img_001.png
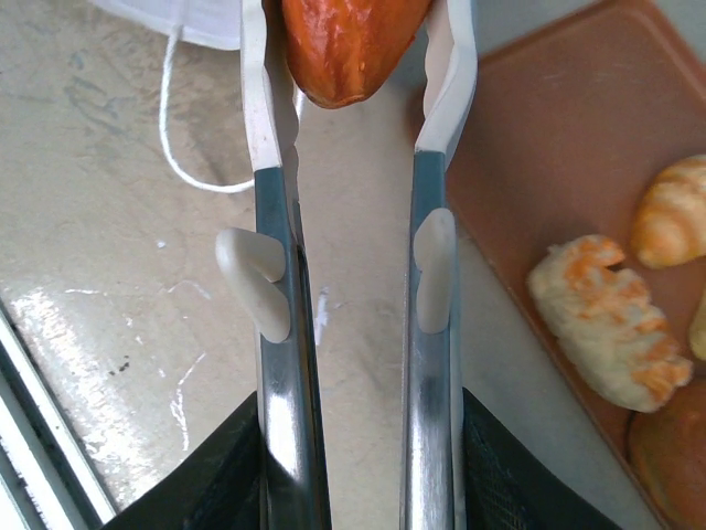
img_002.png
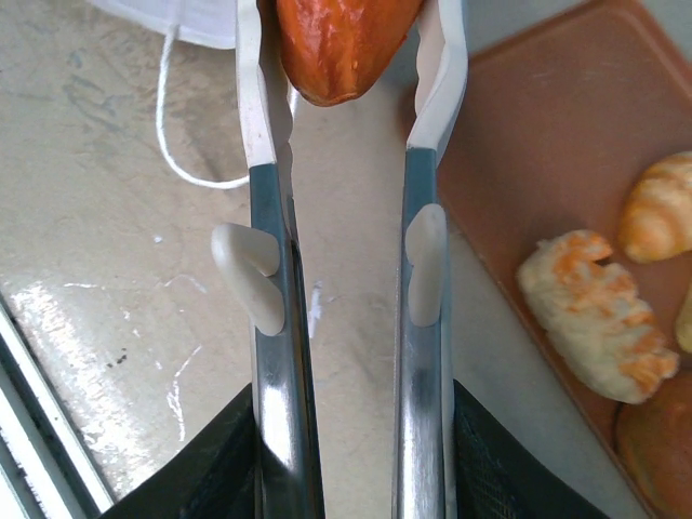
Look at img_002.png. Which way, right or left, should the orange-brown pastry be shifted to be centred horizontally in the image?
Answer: Left
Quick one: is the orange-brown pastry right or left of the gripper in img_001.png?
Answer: Right
